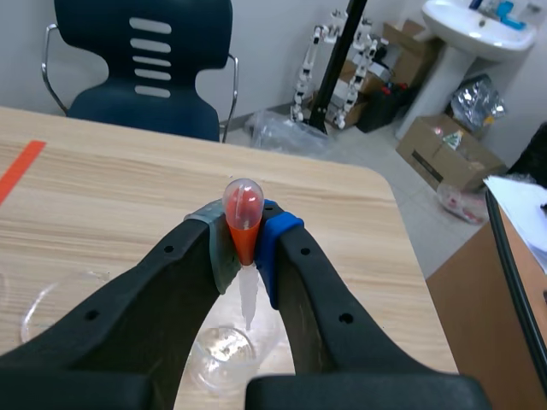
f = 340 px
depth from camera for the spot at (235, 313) 0.35 m
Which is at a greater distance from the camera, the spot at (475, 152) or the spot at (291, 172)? the spot at (475, 152)
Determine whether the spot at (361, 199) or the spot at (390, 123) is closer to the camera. the spot at (361, 199)
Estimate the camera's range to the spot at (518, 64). 1.79 m
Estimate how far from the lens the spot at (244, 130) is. 1.79 m
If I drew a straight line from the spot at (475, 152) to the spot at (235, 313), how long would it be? 1.85 m
